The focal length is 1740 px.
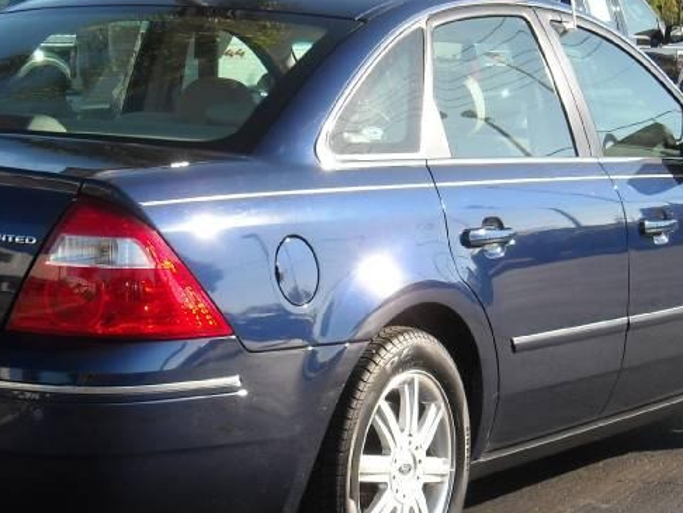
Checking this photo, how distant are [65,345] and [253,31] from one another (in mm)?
1425

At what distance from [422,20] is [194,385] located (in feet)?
5.35

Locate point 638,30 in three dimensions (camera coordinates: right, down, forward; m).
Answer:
(3.57, -2.72, 21.09)

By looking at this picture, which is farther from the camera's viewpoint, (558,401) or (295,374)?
(558,401)

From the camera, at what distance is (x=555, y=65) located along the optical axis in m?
5.65

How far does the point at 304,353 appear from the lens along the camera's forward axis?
4.16 m

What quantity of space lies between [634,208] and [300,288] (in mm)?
1745

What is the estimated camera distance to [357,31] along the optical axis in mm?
4871

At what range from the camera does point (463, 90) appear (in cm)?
520

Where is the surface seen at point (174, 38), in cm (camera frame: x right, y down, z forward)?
(-48, -63, 502)

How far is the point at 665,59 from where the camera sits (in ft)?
68.4

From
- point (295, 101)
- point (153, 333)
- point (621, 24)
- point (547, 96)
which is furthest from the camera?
point (621, 24)

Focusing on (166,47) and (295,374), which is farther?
(166,47)

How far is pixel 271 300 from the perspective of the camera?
4110 mm

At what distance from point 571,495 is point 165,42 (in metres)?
2.09

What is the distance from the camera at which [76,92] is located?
4.87m

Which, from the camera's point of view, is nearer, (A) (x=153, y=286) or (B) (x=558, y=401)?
(A) (x=153, y=286)

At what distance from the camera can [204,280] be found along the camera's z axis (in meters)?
3.97

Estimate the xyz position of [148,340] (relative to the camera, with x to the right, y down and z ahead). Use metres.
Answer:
(-0.43, 0.19, 3.88)

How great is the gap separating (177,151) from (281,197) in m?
0.32

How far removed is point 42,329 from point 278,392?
593mm

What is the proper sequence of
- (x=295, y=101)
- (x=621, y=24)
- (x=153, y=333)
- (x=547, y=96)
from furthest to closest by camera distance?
(x=621, y=24), (x=547, y=96), (x=295, y=101), (x=153, y=333)

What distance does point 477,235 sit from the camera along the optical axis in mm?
4801
